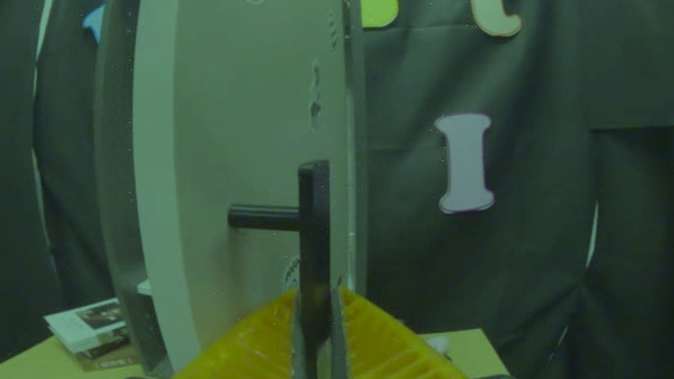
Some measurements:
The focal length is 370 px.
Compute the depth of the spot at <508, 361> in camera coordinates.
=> Close to 729 millimetres.
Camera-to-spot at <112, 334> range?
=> That's 293 millimetres.
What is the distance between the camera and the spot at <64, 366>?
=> Looks like 266 millimetres.
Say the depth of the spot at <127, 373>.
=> I'd estimate 283 millimetres.
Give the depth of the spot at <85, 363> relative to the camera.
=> Depth: 266 millimetres.
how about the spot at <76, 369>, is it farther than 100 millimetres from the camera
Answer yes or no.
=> yes
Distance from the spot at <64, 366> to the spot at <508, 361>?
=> Looks like 871 millimetres.
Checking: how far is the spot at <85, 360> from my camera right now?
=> Close to 267 millimetres.
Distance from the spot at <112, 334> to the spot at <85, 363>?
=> Around 52 millimetres.
